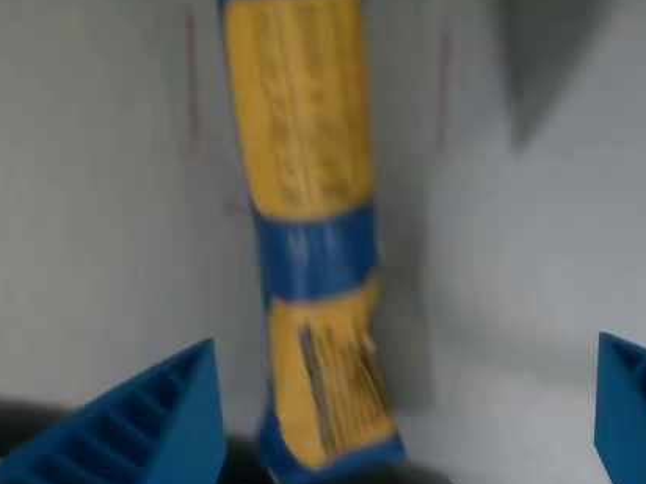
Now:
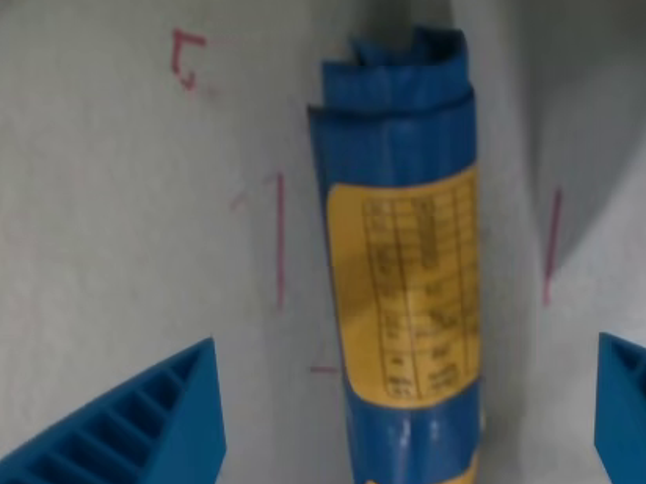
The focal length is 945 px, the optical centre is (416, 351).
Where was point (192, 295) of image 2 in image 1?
[113, 134]
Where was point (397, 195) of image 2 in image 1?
[282, 3]
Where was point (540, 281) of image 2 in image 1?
[434, 123]
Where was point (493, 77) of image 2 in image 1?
out of view
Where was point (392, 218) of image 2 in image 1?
[279, 27]
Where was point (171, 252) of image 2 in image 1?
[92, 91]
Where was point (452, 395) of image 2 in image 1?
[344, 211]
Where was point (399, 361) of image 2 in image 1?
[292, 171]
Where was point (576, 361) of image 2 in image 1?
[472, 203]
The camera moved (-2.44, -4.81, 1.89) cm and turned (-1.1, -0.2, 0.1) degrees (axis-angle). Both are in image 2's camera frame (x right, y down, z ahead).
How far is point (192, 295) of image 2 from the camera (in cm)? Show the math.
In image 1: (113, 134)
Lens distortion: small
With the camera's turn undone = (113, 134) rotated by (1.1, 0.2, -0.1) degrees = (115, 116)
Disparity in y = 116 - 295 = -179 px
Pixels from centre = 116 - 351 = -235 px
Depth = (focal length · move down - pixels from centre · move ahead) / disparity = (945 · (-4.81) - (-235) · 1.89) / (-179) = (-4545.45 - (-444.15)) / (-179) = -4101.3 / (-179) = 22.9 cm
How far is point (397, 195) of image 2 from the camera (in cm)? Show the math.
In image 1: (282, 3)
Lens distortion: small
With the camera's turn undone = (282, 3) rotated by (1.1, 0.2, -0.1) degrees = (284, -17)
Disparity in y = -17 - 195 = -212 px
Pixels from centre = -17 - 351 = -368 px
Depth = (focal length · move down - pixels from centre · move ahead) / disparity = (945 · (-4.81) - (-368) · 1.89) / (-212) = (-4545.45 - (-695.52)) / (-212) = -3849.93 / (-212) = 18.2 cm
